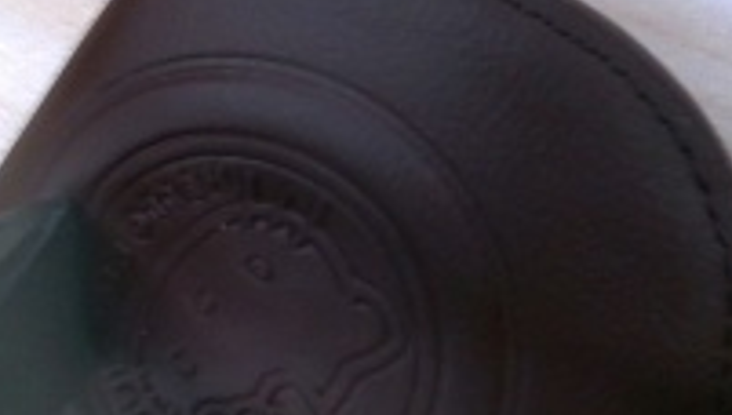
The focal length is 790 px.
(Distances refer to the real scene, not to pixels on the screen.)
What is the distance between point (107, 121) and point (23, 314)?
0.027 metres

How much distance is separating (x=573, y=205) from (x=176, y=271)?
0.045m

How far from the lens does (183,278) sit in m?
0.091

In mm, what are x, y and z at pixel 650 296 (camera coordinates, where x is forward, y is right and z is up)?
(79, 28, -9)

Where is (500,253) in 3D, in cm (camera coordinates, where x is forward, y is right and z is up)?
(8.2, 1.4, -0.5)

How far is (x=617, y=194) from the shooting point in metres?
0.077

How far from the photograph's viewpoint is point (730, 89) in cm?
9.7

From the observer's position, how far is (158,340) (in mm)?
94

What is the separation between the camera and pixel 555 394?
0.274 ft

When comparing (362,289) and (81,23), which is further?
(81,23)

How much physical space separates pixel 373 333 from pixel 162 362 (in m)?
0.027

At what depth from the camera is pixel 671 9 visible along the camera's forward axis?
97mm

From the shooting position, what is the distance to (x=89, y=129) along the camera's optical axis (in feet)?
0.300

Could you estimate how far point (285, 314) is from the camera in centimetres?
8.9

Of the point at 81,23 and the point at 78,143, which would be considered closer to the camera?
the point at 78,143

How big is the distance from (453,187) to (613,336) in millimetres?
22

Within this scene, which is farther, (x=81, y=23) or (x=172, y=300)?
(x=81, y=23)
